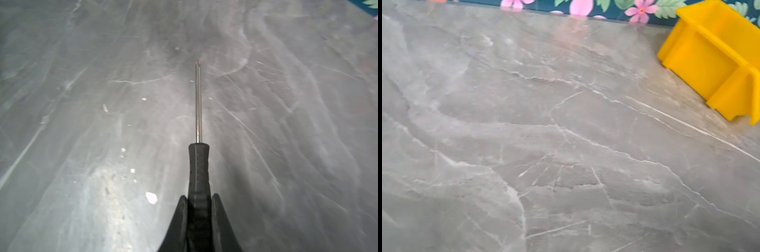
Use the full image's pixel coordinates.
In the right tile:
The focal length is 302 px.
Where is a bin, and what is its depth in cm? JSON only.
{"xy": [722, 57], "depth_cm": 42.0}
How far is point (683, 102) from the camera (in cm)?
45.8
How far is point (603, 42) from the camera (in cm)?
50.4
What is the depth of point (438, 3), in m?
0.468
